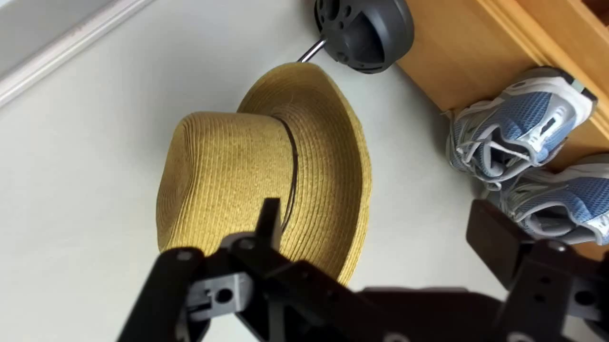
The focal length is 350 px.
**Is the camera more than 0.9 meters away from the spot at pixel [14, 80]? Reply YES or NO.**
NO

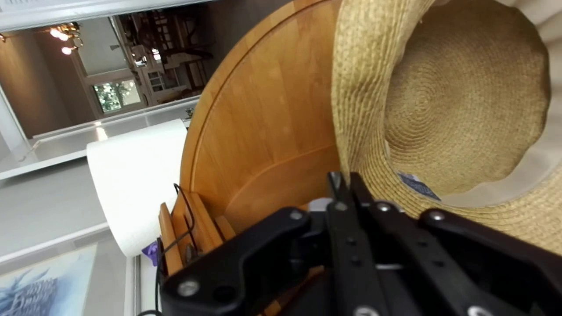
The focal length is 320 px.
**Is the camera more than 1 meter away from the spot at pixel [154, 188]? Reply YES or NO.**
NO

